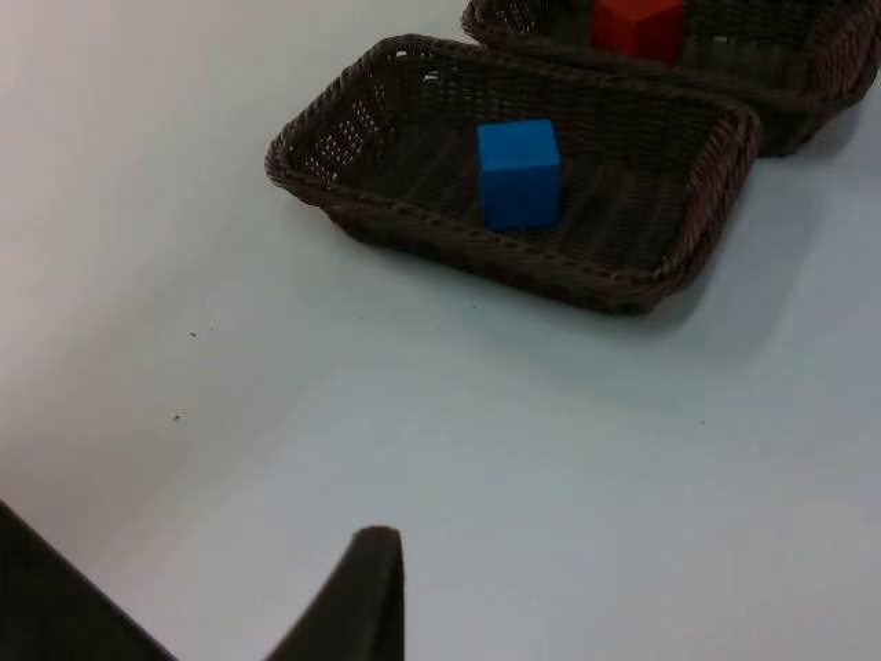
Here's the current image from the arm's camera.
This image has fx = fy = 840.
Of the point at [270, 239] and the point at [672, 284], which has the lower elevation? the point at [270, 239]
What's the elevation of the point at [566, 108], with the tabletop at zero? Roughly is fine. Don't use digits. four centimetres
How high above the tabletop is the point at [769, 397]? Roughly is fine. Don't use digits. zero centimetres
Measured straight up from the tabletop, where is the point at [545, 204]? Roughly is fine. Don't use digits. three centimetres
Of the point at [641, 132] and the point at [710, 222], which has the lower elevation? the point at [641, 132]
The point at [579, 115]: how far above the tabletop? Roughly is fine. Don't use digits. four centimetres
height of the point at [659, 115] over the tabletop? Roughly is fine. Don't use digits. five centimetres
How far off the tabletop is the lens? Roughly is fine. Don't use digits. thirty-nine centimetres
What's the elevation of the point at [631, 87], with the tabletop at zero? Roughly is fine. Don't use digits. six centimetres
